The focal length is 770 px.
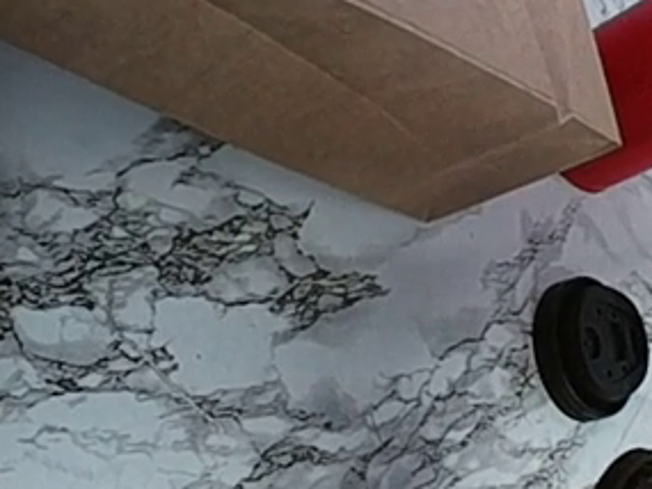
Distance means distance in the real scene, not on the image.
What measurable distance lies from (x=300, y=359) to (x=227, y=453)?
57 millimetres

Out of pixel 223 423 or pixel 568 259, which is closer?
pixel 223 423

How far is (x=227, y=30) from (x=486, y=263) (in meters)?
0.235

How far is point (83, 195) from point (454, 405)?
0.698 ft

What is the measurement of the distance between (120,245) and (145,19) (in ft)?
0.324

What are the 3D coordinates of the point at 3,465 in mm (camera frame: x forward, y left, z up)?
(254, 114, -82)

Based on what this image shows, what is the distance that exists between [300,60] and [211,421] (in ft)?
0.488

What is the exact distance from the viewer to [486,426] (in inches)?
15.75

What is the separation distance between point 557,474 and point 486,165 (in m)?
0.196

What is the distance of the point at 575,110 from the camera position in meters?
0.305

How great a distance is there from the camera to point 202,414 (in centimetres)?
30.8

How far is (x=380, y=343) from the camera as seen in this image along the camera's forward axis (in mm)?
374

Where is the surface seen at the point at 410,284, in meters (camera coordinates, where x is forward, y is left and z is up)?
(0.397, -0.043, -0.021)

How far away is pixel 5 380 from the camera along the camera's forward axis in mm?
264

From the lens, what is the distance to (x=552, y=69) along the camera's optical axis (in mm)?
307

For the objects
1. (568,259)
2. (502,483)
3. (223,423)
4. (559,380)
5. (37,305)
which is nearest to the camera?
(37,305)

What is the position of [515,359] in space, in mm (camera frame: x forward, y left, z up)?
(430, -108, -67)

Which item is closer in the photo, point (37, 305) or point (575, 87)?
point (37, 305)

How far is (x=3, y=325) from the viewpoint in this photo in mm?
269

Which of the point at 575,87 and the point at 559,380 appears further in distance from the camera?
the point at 559,380

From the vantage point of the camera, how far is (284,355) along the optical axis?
0.340 m

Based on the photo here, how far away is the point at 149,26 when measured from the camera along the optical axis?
0.831 ft

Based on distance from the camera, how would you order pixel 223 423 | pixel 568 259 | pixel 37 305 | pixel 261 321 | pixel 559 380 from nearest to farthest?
pixel 37 305 → pixel 223 423 → pixel 261 321 → pixel 559 380 → pixel 568 259
